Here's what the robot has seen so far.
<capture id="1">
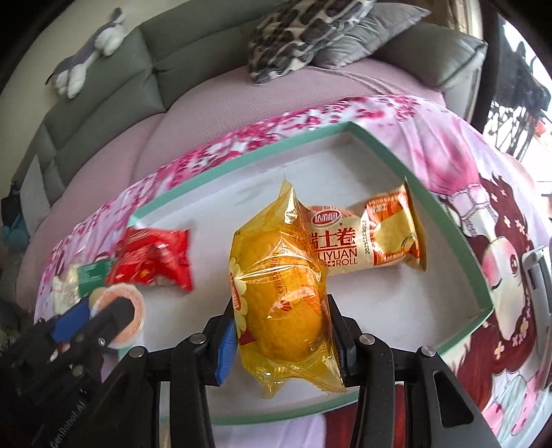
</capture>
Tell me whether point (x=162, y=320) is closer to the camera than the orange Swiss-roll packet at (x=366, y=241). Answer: no
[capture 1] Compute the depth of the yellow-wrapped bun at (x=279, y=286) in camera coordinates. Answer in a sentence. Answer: Measured from the camera, the yellow-wrapped bun at (x=279, y=286) is 3.8 inches away.
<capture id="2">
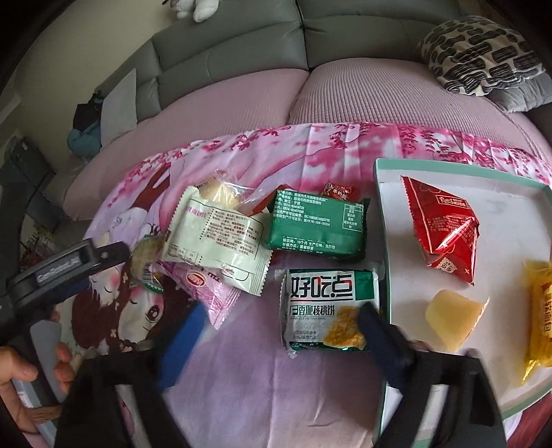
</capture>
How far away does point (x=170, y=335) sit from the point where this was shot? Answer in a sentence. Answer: The z-distance from the camera to point (x=170, y=335) is 2.9 inches.
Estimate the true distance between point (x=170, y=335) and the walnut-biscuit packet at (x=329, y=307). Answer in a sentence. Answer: The straight-line distance between point (x=170, y=335) and the walnut-biscuit packet at (x=329, y=307) is 3.6 inches.
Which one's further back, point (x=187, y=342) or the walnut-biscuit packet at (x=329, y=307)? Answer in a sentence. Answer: Between point (x=187, y=342) and the walnut-biscuit packet at (x=329, y=307), the more distant from the lens is the walnut-biscuit packet at (x=329, y=307).
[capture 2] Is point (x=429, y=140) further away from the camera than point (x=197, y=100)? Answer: no
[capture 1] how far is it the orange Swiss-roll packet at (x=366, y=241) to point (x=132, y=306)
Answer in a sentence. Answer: A string stretched from the orange Swiss-roll packet at (x=366, y=241) to point (x=132, y=306) would measure 5.9 inches.
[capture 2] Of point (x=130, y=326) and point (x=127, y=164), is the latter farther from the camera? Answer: yes
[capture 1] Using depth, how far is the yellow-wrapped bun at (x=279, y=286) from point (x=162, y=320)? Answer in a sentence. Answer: The distance separating the yellow-wrapped bun at (x=279, y=286) and point (x=162, y=320) is roughly 5.7 inches.
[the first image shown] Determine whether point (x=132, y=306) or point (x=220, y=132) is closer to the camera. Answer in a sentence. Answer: Out of point (x=132, y=306) and point (x=220, y=132), closest to the camera is point (x=132, y=306).
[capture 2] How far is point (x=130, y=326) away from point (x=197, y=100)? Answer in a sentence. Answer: Measured point to point, point (x=130, y=326) and point (x=197, y=100) are 29.6 inches apart.
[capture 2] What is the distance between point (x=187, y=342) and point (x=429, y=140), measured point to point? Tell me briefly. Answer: Straight-line distance, point (x=187, y=342) to point (x=429, y=140): 12.8 inches.
